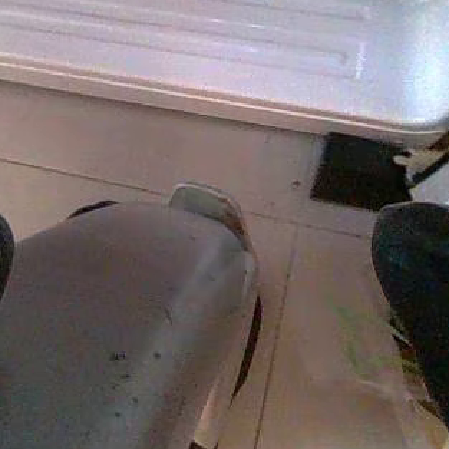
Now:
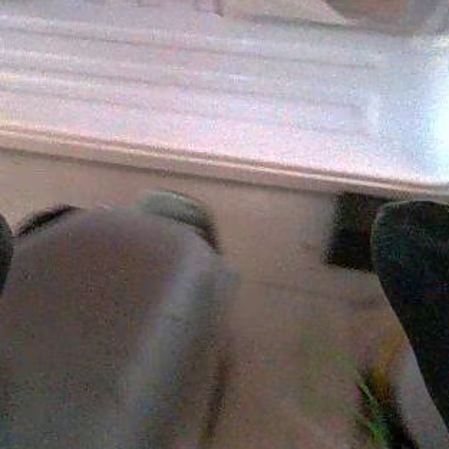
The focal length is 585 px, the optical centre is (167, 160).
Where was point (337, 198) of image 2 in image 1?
[326, 138]
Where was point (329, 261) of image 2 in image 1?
[318, 197]
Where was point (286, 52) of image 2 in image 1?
[284, 2]
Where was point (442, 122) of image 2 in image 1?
[420, 69]
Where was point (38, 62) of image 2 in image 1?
[59, 5]
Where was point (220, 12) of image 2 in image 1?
out of view
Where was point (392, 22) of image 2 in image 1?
out of view
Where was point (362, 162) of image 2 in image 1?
[347, 103]
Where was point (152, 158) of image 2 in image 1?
[160, 96]
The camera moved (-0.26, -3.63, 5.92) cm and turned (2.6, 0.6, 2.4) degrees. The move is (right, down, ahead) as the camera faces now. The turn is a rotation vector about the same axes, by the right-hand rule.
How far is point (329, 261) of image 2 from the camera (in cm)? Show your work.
In image 1: (318, 197)
Lens distortion: small
Corrected for the turn = (318, 197) rotated by (-2.6, -0.6, -2.4) degrees = (314, 217)
Parallax in y = 217 - 261 = -44 px
Pixels from centre = 217 - 160 = 57 px
Depth = (focal length · move down - pixels from centre · move ahead) / parallax = (585 · (-3.63) - 57 · 5.92) / (-44) = (-2123.55 - 337.44) / (-44) = -2460.99 / (-44) = 55.9 cm
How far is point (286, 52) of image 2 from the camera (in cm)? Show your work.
In image 1: (284, 2)
Lens distortion: small
Corrected for the turn = (284, 2) rotated by (-2.6, -0.6, -2.4) degrees = (270, 26)
Parallax in y = 26 - 52 = -26 px
Pixels from centre = 26 - 160 = -134 px
Depth = (focal length · move down - pixels from centre · move ahead) / parallax = (585 · (-3.63) - (-134) · 5.92) / (-26) = (-2123.55 - (-793.28)) / (-26) = -1330.27 / (-26) = 51.2 cm
